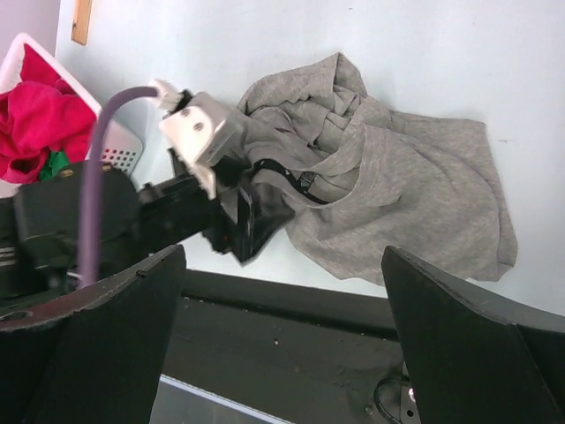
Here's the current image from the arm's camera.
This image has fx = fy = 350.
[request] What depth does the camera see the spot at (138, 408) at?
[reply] Around 0.104 meters.
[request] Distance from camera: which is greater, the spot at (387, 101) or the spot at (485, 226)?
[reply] The spot at (387, 101).
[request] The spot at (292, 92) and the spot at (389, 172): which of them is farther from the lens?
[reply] The spot at (292, 92).
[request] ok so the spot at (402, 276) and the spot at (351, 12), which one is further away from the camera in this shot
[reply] The spot at (351, 12).
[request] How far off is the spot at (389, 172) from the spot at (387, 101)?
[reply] Around 0.094 meters.
